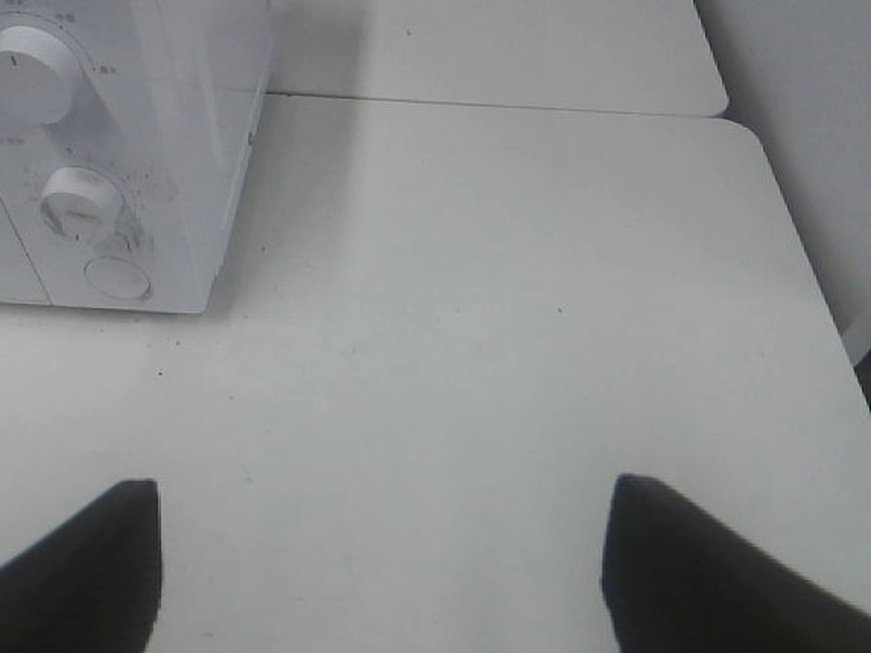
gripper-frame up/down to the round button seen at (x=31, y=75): Up 6.0 cm.
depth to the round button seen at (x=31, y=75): 31.3 cm.
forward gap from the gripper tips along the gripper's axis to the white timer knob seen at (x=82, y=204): 26.9 cm.
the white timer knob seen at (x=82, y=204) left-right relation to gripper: Left.
